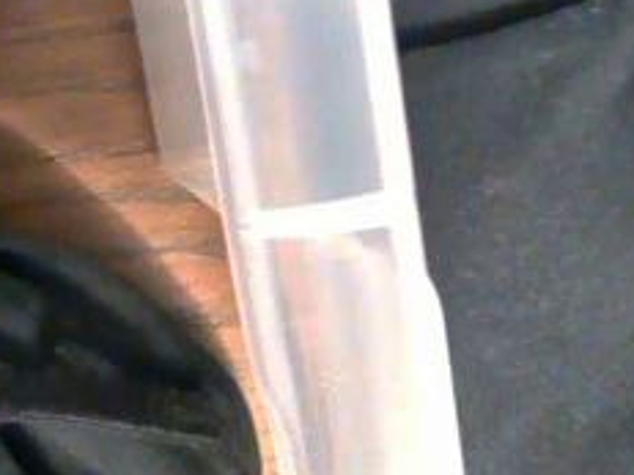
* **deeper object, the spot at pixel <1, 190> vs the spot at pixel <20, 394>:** the spot at pixel <1, 190>
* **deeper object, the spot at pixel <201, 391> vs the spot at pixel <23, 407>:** the spot at pixel <201, 391>
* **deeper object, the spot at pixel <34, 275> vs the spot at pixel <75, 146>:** the spot at pixel <75, 146>
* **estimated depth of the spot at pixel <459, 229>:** 15.8 centimeters
